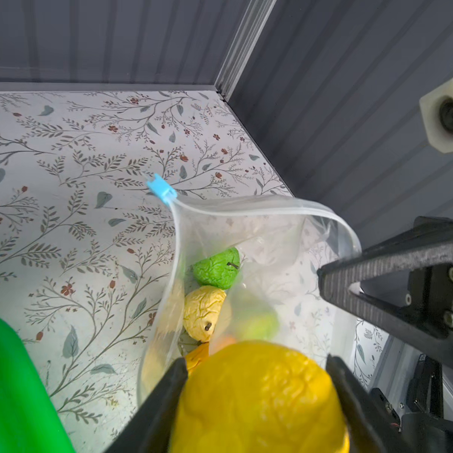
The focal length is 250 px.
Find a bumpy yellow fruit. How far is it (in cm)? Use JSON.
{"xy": [260, 401], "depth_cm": 6.6}
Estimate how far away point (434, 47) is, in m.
0.427
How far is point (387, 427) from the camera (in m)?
0.063
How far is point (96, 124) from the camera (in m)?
0.435
